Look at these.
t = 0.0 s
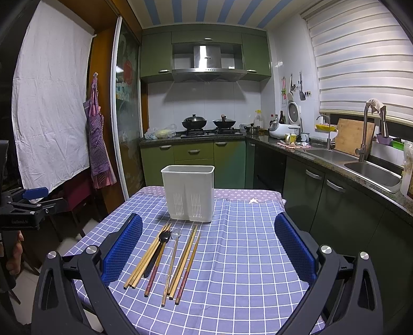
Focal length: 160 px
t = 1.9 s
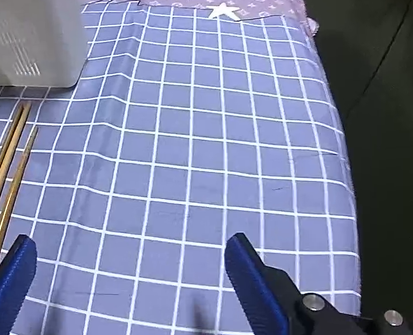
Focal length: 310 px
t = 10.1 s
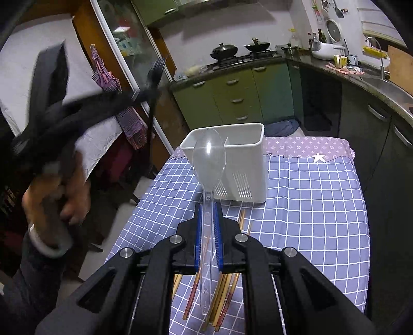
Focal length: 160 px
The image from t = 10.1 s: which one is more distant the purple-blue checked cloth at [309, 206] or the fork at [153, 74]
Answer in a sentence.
Of the pair the purple-blue checked cloth at [309, 206] and the fork at [153, 74], the one farther out is the purple-blue checked cloth.

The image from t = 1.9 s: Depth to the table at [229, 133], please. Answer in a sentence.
From the look of it, the table at [229, 133] is 24.2cm from the camera.

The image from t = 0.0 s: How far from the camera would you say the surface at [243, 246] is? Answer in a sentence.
The image puts the surface at [243, 246] at a depth of 35.4cm.

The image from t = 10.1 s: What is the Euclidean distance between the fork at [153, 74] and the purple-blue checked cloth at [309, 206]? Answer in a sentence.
Between the fork at [153, 74] and the purple-blue checked cloth at [309, 206], the distance is 35.3cm.

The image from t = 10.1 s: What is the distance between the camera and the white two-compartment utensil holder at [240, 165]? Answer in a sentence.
The estimated depth of the white two-compartment utensil holder at [240, 165] from the camera is 25.3cm.

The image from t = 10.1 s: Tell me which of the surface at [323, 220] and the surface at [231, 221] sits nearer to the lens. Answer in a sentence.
Between the surface at [323, 220] and the surface at [231, 221], the lens is nearest to the surface at [231, 221].

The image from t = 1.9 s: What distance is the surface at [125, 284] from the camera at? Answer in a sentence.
The range from the camera to the surface at [125, 284] is 17.6cm.

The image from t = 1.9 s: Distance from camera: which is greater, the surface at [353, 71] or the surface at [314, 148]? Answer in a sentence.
Of the two, the surface at [353, 71] and the surface at [314, 148], the farther is the surface at [353, 71].

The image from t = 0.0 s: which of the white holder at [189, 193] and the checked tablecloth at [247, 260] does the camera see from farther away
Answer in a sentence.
Between the white holder at [189, 193] and the checked tablecloth at [247, 260], the more distant from the lens is the white holder.

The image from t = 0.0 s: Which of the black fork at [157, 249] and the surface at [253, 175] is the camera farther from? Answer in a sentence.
Between the black fork at [157, 249] and the surface at [253, 175], the more distant from the lens is the surface at [253, 175].

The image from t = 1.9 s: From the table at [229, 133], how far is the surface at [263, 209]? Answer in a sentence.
As the crow flies, the table at [229, 133] to the surface at [263, 209] is 6.6cm.

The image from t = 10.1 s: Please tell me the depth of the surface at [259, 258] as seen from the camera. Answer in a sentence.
Measured from the camera, the surface at [259, 258] is 6.3cm away.

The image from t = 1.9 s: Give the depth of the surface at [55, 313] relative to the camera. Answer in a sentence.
The range from the camera to the surface at [55, 313] is 15.9cm.

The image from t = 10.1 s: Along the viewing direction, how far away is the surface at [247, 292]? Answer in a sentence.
The surface at [247, 292] has a depth from the camera of 4.7cm.

